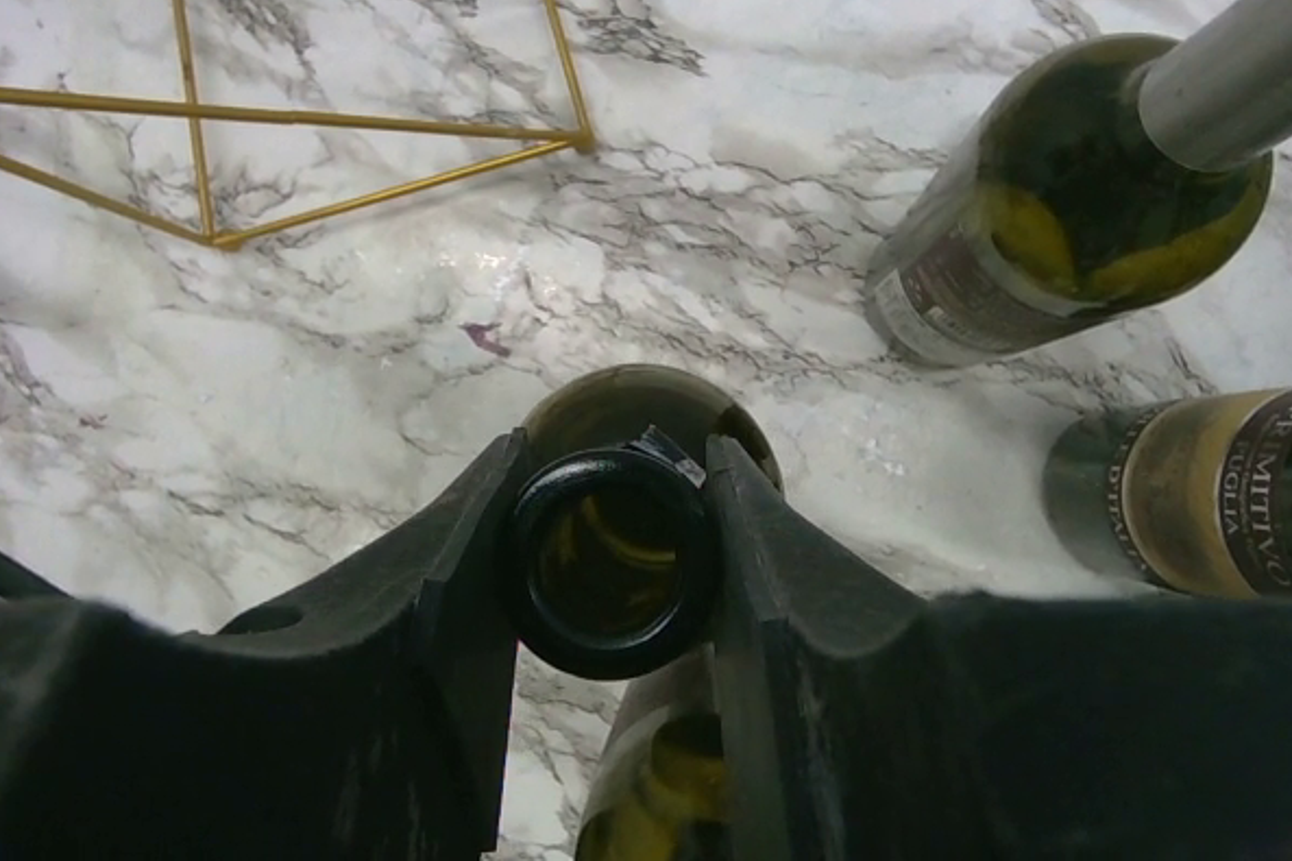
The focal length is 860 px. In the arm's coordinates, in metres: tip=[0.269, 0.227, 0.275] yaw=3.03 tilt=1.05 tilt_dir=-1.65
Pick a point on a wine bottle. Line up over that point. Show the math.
Wine bottle: pixel (1103, 186)
Spot straight below the gripper: (624, 456)
Gap right in the picture ≈ 0.110 m
Gap up in the picture ≈ 0.065 m
Picture right, in the arm's axes = (cos(yaw), sin(yaw)) = (cos(3.03), sin(3.03)) = (-0.994, 0.111)
Picture up, in the arm's axes = (-sin(yaw), cos(yaw)) = (-0.111, -0.994)
Move = gap right × picture right + gap up × picture up = 0.110 × (-0.994, 0.111) + 0.065 × (-0.111, -0.994) = (-0.117, -0.052) m
New position = tip + move = (0.269, 0.227) + (-0.117, -0.052) = (0.152, 0.175) m
Distance to move = √((-0.117)² + (-0.052)²) = 0.128 m
Lined up before moving (within 0.02 m)? 0.128 ≥ 0.02, so no
